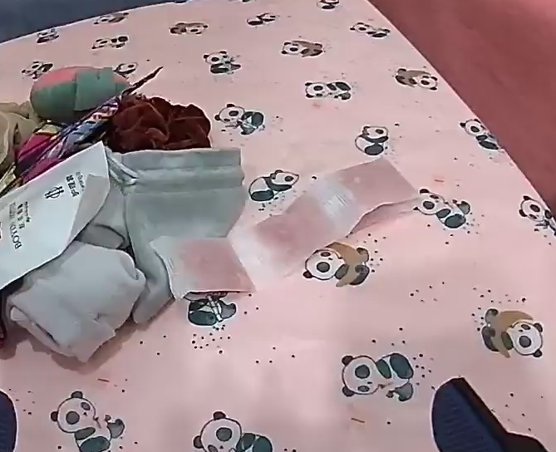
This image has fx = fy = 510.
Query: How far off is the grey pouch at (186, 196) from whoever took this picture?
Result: 273 millimeters
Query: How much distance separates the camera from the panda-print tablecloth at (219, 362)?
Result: 239 millimeters
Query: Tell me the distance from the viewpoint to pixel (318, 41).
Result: 437 millimeters
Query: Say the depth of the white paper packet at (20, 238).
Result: 226 millimeters
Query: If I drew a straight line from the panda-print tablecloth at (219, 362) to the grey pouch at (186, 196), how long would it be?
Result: 91 millimeters
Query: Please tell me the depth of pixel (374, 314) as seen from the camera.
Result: 255 millimeters
